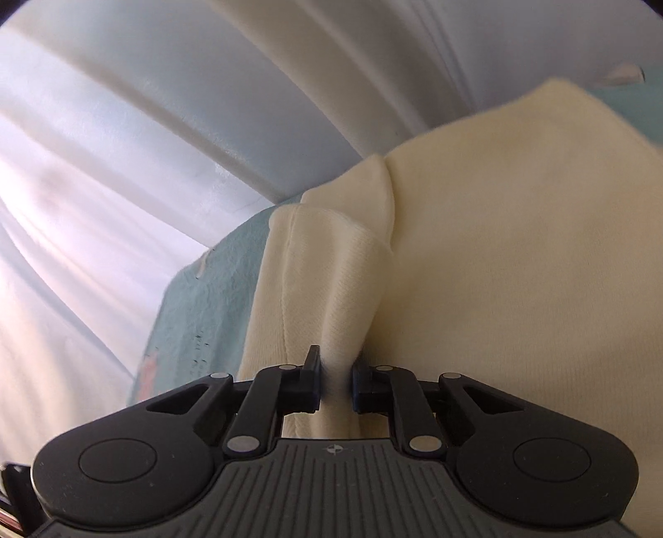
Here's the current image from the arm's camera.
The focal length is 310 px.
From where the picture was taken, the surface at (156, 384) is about 452mm away.
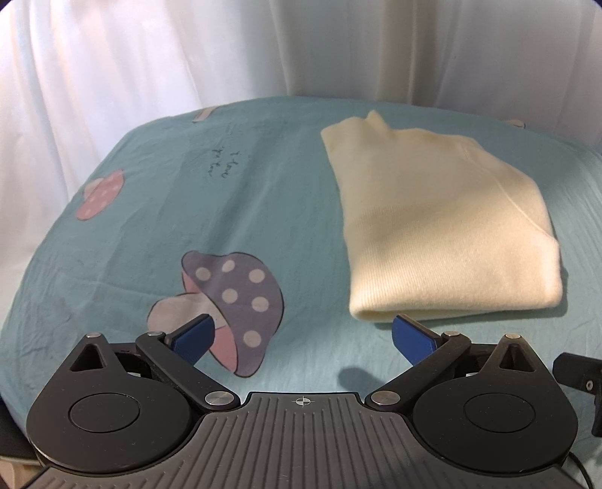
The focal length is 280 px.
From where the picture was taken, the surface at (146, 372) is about 81mm away.
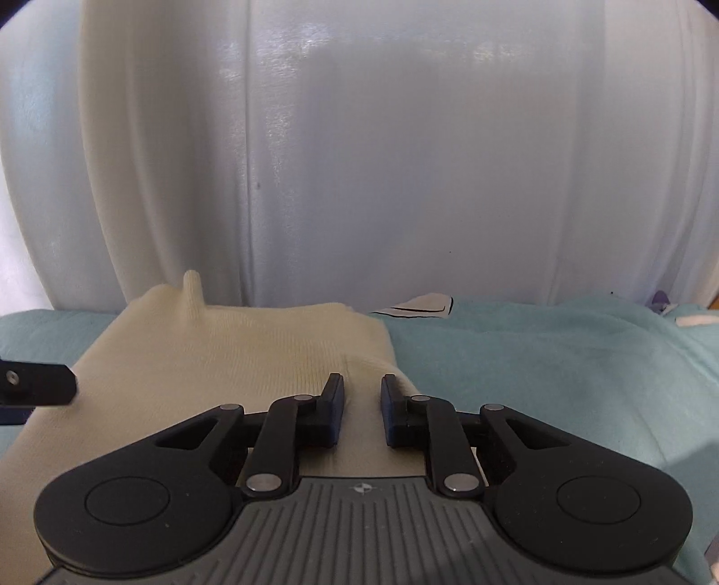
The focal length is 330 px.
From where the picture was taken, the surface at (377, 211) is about 360mm away.
